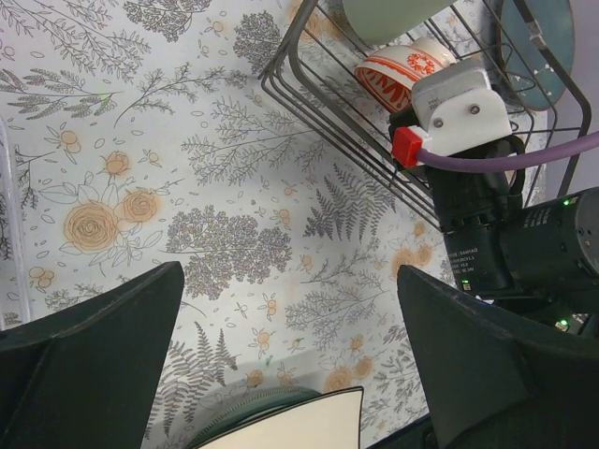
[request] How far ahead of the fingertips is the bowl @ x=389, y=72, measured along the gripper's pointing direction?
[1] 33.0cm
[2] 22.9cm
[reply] [2] 22.9cm
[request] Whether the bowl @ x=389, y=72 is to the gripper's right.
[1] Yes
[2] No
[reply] [1] Yes
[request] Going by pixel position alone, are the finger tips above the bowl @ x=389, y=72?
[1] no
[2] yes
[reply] [1] no
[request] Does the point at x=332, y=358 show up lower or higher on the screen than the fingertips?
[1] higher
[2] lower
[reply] [2] lower
